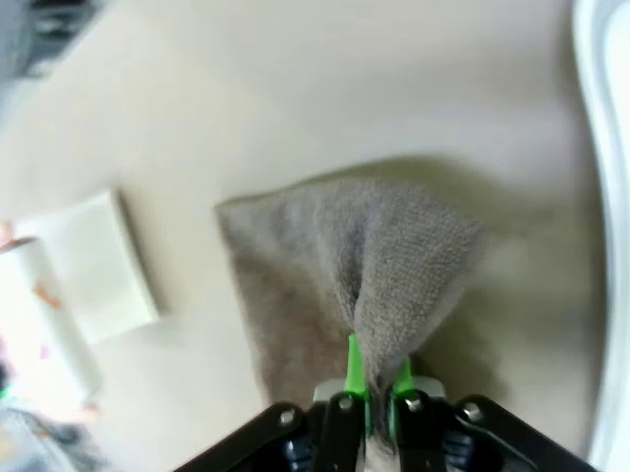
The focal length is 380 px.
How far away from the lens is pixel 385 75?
15.3 cm

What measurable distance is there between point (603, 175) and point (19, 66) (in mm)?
1881

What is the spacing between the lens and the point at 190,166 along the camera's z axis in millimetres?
220

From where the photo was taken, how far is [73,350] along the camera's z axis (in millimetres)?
188

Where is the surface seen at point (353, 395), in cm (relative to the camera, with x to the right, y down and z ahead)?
(1.1, 4.4, 9.8)

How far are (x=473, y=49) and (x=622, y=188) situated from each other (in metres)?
0.077

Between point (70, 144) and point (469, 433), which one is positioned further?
point (70, 144)

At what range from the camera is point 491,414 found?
0.083m

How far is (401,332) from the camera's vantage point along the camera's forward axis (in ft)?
0.381

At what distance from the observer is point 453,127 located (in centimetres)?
14.6

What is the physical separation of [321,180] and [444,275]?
8.3 centimetres

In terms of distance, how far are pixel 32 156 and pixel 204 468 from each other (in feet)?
1.367

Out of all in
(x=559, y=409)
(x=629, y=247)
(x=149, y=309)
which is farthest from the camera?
(x=149, y=309)

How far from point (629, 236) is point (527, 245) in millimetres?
47

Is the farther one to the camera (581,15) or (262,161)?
(262,161)

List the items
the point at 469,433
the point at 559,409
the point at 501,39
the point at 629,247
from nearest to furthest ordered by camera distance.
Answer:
the point at 469,433 < the point at 629,247 < the point at 501,39 < the point at 559,409

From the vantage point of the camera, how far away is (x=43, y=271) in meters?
0.182

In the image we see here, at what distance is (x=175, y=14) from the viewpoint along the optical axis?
0.633 ft

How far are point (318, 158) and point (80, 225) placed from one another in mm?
181

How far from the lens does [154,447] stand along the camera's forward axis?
1.308 ft

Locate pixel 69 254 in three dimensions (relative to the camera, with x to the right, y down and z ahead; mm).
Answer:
(-179, 13, 241)

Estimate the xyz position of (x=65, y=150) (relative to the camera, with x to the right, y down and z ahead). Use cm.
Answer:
(-22.6, -8.0, 29.4)

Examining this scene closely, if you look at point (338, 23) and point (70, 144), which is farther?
point (70, 144)
